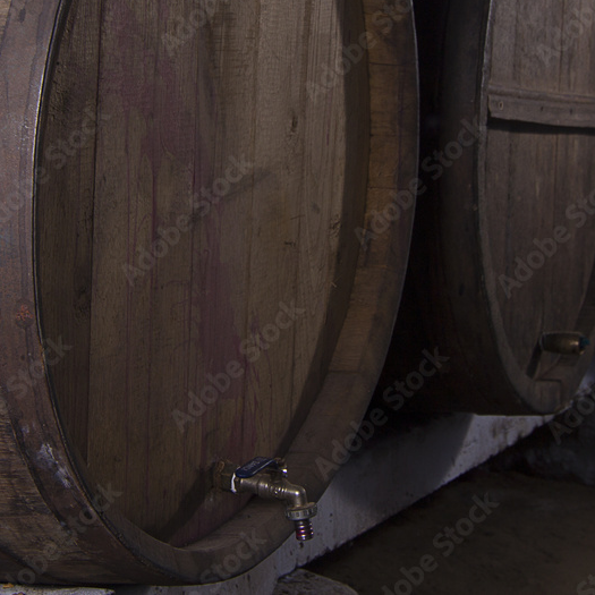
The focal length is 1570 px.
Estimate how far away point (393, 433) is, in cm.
288.4
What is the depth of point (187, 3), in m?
2.078
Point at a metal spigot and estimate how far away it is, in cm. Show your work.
Pixel: (269, 489)
Opposite edges: (219, 461), (313, 516)
Size in the image = √((313 − 219)² + (516 − 461)²) = 109 px
Real size ≈ 15.0 cm
Distance = focal length × real size / size in the image = 1570 × 15.0 / 109 = 216.1 cm
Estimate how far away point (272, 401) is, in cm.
229.7
